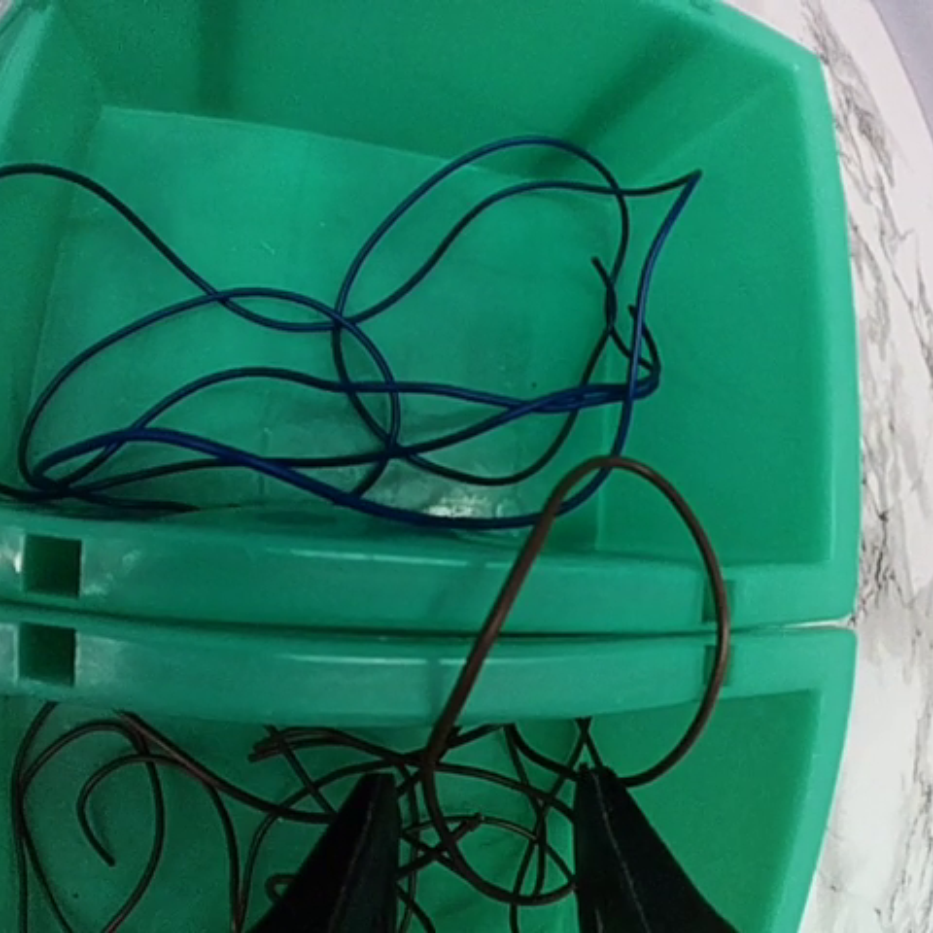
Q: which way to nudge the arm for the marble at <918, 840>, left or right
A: Right.
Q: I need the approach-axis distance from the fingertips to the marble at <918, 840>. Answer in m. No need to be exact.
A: Around 0.07 m.
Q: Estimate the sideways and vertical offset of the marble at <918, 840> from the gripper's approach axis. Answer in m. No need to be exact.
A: Right 0.21 m, down 0.18 m.
